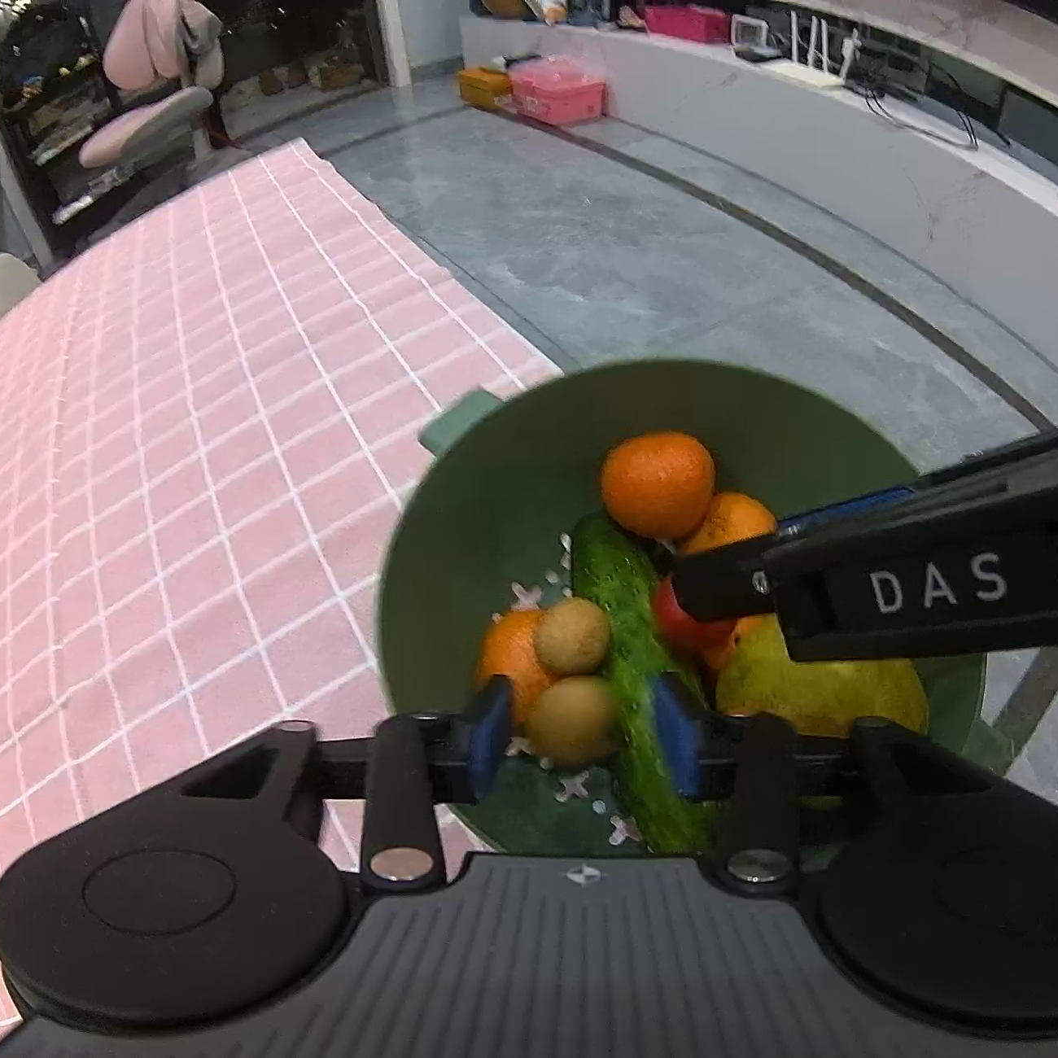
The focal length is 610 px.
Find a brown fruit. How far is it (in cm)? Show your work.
Location: (572, 720)
Opposite edges: (527, 724), (615, 722)
Apparent size = sqrt((615 - 527)^2 + (724 - 722)^2) = 88 px
True size ≈ 2.8 cm
Distance = focal length * true size / apparent size = 610 * 2.8 / 88 = 19.4 cm
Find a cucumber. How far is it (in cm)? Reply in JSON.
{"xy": [621, 586], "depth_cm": 21.7}
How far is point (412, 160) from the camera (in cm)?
151.1
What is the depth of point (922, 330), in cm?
101.0
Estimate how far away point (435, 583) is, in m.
0.209
